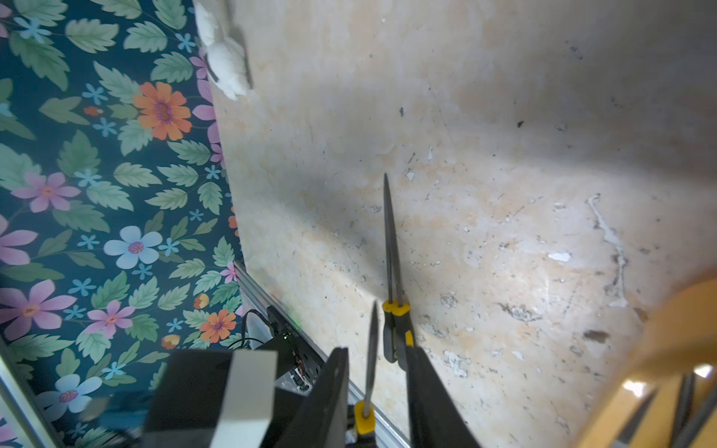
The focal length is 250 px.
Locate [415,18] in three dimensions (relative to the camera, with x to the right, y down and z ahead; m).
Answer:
(0.031, -0.127, 0.171)

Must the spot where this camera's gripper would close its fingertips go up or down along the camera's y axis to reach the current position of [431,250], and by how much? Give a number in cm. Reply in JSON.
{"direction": "up", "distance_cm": 2.6}

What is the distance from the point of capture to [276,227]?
1.380 ft

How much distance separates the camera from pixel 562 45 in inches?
4.85

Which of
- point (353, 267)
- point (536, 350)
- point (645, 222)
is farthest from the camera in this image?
point (353, 267)

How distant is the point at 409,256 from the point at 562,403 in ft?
0.446

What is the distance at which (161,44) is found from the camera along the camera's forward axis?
50.1 cm

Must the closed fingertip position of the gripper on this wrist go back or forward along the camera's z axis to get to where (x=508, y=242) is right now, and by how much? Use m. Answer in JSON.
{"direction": "forward", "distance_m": 0.068}

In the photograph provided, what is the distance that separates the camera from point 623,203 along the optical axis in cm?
12.1

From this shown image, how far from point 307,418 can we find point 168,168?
0.664m

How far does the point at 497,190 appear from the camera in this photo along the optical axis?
160 mm

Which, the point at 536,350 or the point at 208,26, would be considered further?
the point at 208,26

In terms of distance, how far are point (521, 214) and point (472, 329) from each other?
0.316 feet

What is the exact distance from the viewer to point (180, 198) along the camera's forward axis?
22.80 inches

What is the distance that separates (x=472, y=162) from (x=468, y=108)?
32mm

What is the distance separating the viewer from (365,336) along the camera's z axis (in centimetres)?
30.6

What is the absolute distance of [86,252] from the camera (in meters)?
0.497

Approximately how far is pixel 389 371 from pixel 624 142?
27.9 centimetres

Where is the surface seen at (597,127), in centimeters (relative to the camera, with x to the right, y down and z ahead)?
(11.0, -4.1, 12.1)

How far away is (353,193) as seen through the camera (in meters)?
0.258

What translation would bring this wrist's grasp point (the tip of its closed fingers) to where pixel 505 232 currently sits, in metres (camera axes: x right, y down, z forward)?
(0.087, -0.042, 0.068)

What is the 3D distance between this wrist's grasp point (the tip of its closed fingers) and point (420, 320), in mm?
152

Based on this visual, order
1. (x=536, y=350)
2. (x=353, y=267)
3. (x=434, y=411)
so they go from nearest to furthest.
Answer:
(x=434, y=411)
(x=536, y=350)
(x=353, y=267)

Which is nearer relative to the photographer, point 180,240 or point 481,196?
point 481,196

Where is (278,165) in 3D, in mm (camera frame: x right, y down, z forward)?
(-132, -72, 362)

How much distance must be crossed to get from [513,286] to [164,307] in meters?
0.750

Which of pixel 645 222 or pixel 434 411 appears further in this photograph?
pixel 645 222
